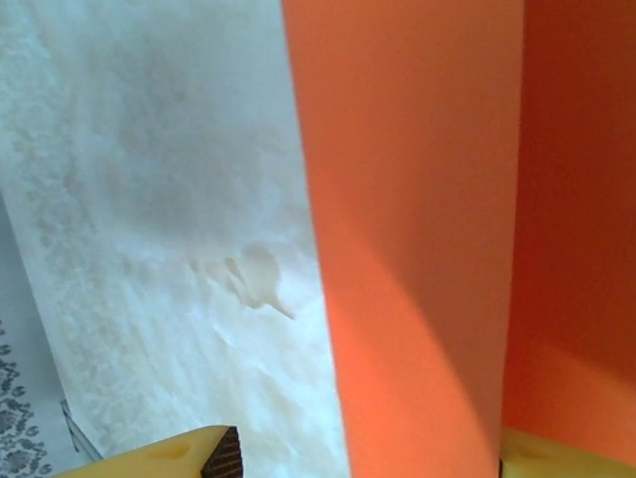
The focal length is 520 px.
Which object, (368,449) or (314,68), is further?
(368,449)

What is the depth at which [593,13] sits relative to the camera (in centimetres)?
8.4

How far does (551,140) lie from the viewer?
0.10 meters

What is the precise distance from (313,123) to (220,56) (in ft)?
0.17

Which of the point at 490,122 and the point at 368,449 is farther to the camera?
the point at 368,449

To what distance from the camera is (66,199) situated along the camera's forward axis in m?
0.38

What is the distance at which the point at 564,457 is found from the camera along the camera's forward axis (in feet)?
0.24

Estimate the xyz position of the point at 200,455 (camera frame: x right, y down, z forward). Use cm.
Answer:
(-1.8, 3.3, 7.8)

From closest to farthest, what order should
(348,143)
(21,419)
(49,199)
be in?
(348,143) < (49,199) < (21,419)

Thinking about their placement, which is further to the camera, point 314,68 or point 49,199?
point 49,199

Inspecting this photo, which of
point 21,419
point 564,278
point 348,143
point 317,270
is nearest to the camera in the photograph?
point 564,278

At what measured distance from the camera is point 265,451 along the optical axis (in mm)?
237

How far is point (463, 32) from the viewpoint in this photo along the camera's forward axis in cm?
10.3

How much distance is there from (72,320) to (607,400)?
1.583 ft

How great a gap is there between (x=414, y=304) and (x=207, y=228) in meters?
0.11

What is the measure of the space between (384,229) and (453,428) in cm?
5.7

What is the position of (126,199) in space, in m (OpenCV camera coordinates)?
(-0.104, -0.021, 0.286)

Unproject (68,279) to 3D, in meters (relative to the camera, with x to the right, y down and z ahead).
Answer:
(-0.214, 0.035, 0.453)

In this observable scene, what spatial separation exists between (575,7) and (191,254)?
0.622 feet

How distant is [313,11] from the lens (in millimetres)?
136

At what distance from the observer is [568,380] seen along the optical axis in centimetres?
10.5

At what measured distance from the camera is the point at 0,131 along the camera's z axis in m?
0.50

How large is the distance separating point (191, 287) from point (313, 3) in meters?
0.15
